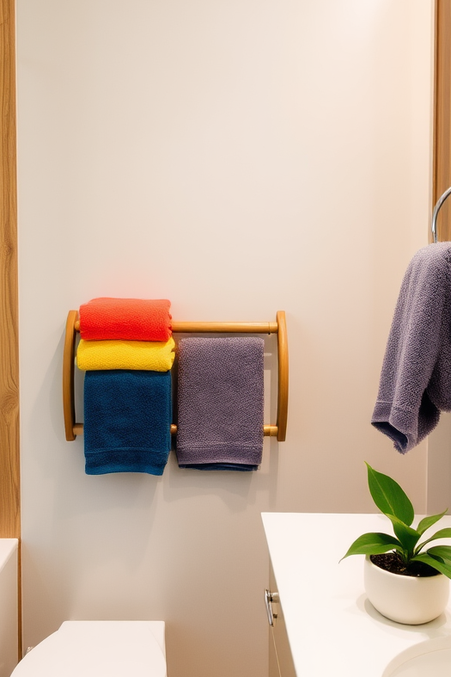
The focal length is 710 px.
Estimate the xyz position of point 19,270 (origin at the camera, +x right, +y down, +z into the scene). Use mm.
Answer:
(-595, -196, 2034)

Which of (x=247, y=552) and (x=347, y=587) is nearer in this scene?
(x=347, y=587)

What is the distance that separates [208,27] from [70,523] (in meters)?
1.48

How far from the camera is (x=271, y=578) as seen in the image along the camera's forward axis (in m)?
1.47

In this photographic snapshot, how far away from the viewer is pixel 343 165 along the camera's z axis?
2027 mm

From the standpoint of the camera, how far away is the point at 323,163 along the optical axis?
6.64ft

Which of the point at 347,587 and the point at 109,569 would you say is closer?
the point at 347,587

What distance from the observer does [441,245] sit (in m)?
1.37

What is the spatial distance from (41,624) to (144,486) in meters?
0.52

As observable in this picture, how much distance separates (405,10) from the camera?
1994 millimetres

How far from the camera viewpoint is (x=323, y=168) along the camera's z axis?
79.7 inches

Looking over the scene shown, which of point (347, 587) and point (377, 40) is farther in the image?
point (377, 40)

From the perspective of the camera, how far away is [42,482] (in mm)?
2083

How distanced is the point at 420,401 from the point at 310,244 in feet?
2.54

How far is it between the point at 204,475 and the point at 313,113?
1.08 meters

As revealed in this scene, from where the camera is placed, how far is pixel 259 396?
1.99 meters

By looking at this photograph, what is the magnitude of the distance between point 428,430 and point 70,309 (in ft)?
3.52

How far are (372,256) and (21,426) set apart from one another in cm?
113

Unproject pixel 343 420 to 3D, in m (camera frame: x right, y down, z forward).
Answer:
(0.34, 0.24, 2.09)

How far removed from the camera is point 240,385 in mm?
1989

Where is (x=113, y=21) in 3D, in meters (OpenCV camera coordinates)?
(-0.32, -0.89, 1.98)
